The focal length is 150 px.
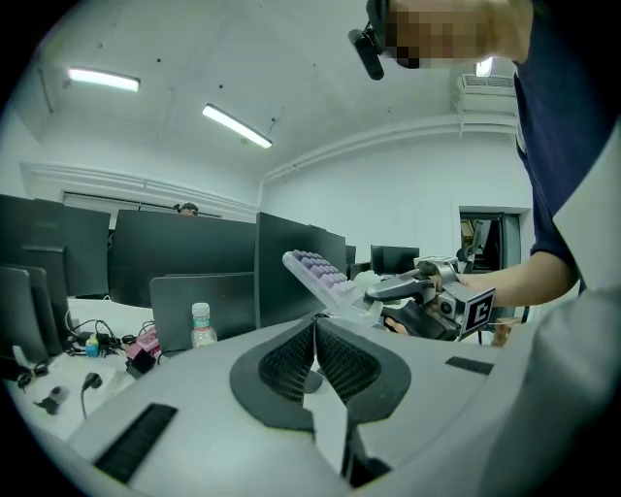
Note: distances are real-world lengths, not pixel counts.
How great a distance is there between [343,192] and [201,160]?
2.812m

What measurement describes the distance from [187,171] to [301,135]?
7.520 ft

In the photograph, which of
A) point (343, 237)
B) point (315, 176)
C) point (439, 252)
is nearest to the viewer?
point (343, 237)

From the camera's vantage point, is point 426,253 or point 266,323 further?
point 426,253

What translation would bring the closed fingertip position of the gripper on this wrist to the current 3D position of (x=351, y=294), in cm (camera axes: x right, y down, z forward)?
(5.4, 1.7, 9.9)

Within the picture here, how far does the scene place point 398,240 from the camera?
1860 mm

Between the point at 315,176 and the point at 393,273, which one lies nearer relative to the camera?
the point at 393,273

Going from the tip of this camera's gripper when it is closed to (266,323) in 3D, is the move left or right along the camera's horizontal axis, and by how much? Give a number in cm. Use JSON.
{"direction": "left", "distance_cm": 11.8}

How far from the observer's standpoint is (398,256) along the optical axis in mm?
1687

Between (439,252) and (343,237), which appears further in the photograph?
(439,252)

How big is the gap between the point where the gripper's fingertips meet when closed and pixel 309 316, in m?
0.407

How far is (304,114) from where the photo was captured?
2.001 metres

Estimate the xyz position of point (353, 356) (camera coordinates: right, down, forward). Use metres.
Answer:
(0.023, 0.059, 0.066)

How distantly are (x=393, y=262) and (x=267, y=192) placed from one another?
3.416 m

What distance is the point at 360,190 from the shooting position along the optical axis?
2.239m

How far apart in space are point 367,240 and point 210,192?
292.2 cm

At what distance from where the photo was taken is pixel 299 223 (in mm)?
461

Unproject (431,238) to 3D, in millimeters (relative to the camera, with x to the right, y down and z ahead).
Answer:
(1583, -124, 1589)

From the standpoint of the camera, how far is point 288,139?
258.4cm

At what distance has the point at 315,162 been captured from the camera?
2.848 m

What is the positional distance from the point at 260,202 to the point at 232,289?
3228 millimetres

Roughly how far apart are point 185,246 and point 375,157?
8.900 ft

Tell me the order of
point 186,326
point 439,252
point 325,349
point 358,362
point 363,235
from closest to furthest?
point 358,362, point 325,349, point 186,326, point 439,252, point 363,235

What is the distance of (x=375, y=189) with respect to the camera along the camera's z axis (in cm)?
208.7

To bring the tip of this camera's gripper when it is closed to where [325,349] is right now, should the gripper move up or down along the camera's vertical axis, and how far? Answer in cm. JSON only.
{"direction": "down", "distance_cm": 1.8}

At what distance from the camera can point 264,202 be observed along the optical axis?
367.1 centimetres

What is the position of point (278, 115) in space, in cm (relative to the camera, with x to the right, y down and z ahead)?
(-54.4, -232.0, 199.9)
